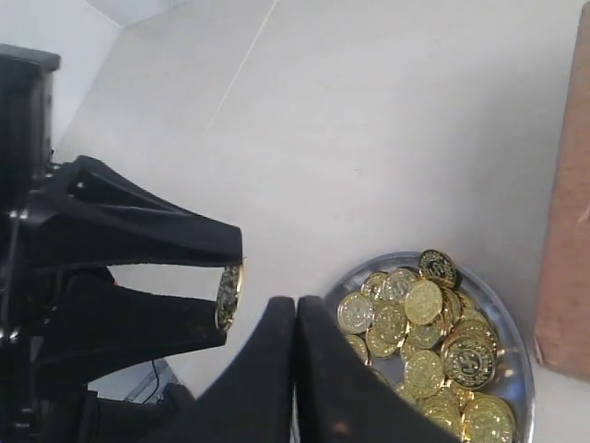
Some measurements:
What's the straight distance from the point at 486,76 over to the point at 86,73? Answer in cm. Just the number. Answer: 173.4
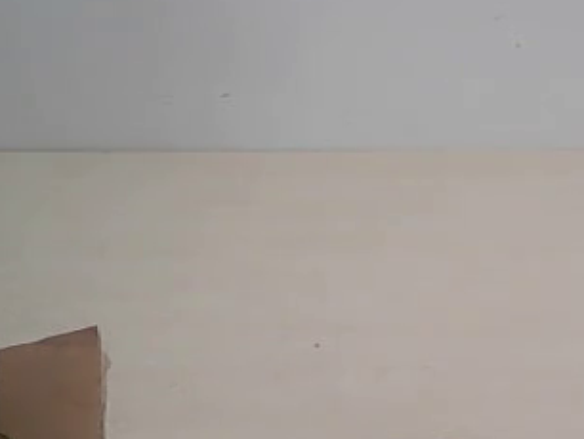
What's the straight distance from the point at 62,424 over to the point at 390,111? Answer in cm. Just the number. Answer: 35.9
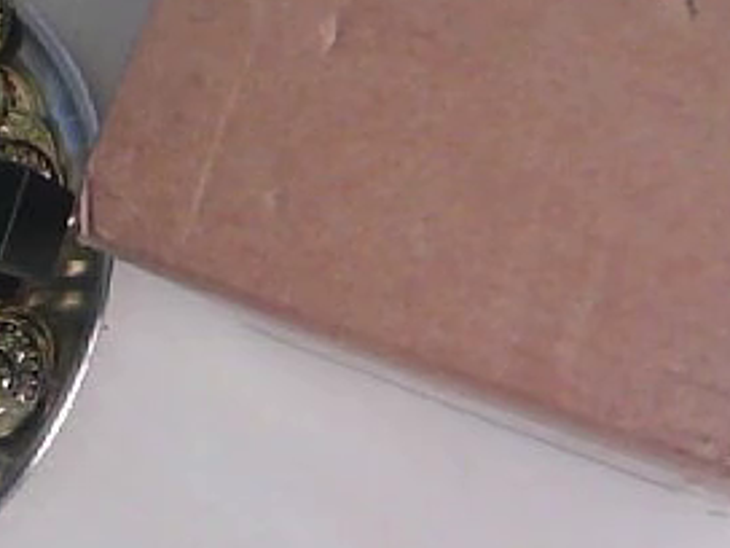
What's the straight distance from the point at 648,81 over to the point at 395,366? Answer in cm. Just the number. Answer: 6.5
